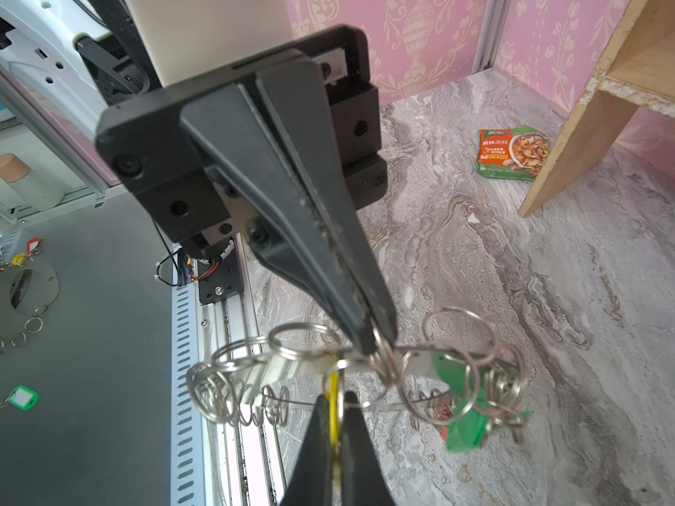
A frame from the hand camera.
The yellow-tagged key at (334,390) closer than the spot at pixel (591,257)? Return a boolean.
True
